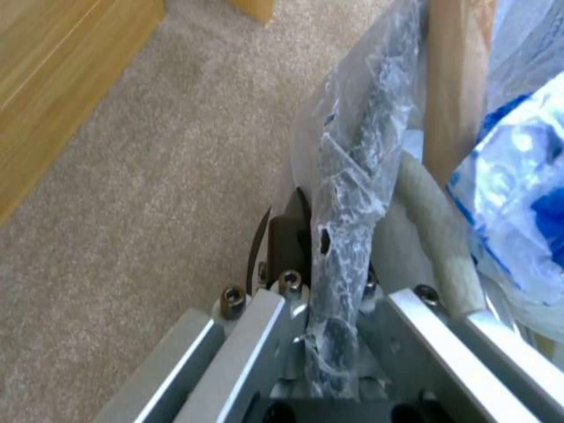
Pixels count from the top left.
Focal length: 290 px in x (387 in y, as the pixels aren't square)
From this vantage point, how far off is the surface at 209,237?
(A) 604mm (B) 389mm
B

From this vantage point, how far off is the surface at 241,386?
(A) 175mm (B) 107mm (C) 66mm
C

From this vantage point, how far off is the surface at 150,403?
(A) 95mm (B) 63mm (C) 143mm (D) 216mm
B

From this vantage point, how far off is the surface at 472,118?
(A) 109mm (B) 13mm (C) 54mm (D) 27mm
A

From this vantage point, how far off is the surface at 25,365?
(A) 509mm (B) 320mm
B

